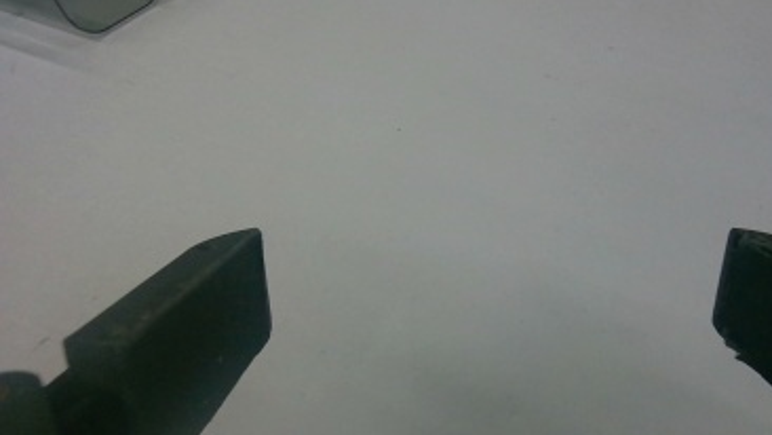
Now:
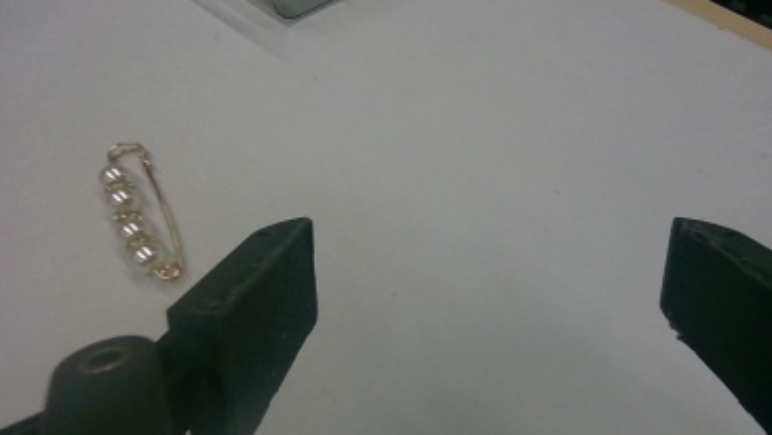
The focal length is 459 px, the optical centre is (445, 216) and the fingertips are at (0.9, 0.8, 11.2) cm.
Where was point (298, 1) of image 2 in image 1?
[103, 13]
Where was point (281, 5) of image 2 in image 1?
[83, 21]
